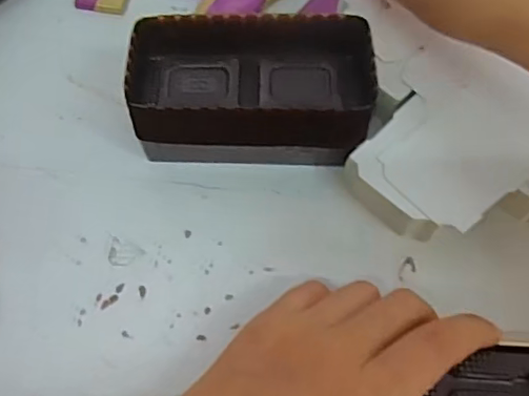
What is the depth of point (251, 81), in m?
0.273
